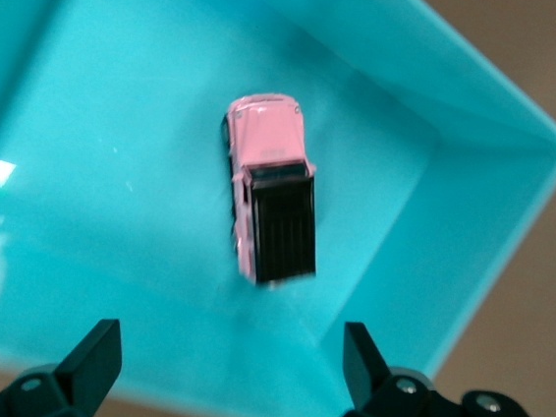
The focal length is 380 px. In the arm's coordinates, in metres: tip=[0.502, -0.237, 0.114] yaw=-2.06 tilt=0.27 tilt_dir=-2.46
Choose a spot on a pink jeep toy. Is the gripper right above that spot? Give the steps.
Pink jeep toy: at (262, 125)
Where the gripper would land: (203, 238)
Gap right in the image: about 0.037 m
Gap up in the image: about 0.082 m
Image right, in the arm's axes = (cos(yaw), sin(yaw)) = (cos(-2.06), sin(-2.06)) = (-0.470, -0.883)
Image up, in the arm's axes = (-sin(yaw), cos(yaw)) = (0.883, -0.470)
Move = gap right * image right + gap up * image up = 0.037 * (-0.470, -0.883) + 0.082 * (0.883, -0.470) = (0.055, -0.071) m
New position = tip + move = (0.502, -0.237) + (0.055, -0.071) = (0.557, -0.308) m
Length of the move = sqrt(0.055^2 + (-0.071)^2) = 0.090 m
Lined up (within 0.02 m)? 0.090 >= 0.02, so no
